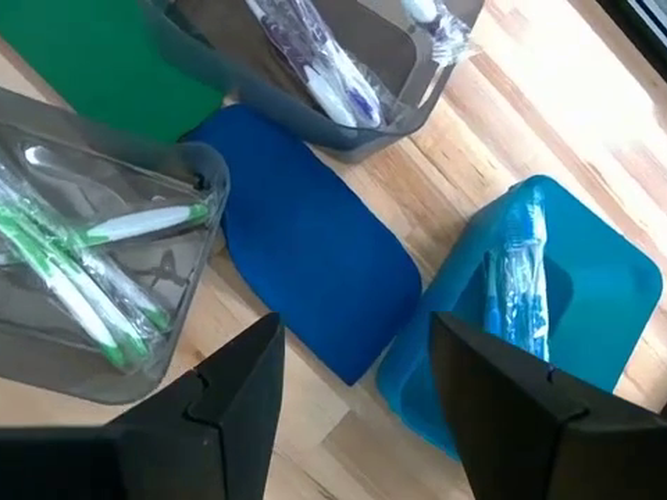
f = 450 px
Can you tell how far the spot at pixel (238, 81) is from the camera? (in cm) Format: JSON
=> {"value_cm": 28.6}
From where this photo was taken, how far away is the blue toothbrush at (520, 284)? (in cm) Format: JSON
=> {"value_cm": 30.9}
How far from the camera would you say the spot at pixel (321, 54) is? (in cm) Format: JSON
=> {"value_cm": 30.7}
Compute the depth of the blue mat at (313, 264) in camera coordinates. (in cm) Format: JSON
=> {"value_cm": 32.0}
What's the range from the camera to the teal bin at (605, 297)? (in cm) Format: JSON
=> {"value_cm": 34.8}
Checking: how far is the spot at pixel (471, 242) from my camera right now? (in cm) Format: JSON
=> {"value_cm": 31.7}
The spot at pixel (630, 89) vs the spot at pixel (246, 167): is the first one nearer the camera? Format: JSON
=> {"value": false}
